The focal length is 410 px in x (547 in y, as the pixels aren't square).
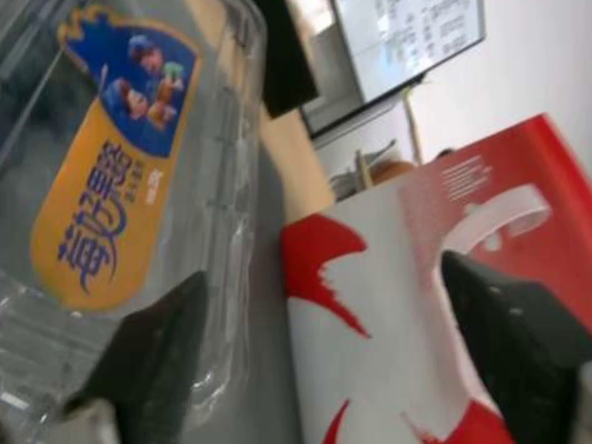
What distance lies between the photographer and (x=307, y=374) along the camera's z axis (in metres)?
0.393

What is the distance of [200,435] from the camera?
0.240 metres

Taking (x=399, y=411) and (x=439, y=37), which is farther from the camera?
(x=439, y=37)

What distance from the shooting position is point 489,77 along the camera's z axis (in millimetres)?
3014

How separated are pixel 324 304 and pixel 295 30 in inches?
11.17

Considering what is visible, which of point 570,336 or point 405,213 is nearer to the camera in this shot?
point 570,336

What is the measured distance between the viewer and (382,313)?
0.373 m

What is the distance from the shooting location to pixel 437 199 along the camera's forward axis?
0.400 metres

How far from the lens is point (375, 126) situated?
3.179m

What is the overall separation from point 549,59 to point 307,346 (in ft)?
10.740

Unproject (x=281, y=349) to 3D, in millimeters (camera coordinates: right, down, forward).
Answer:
(-16, 95, 394)

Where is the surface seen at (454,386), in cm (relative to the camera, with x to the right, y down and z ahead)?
(12.9, 10.1, 32.7)

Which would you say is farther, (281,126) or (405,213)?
(281,126)

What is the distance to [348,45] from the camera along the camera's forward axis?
2936 mm

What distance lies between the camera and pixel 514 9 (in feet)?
9.198

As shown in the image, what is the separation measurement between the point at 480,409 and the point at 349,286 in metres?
0.141

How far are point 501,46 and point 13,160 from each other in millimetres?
3286
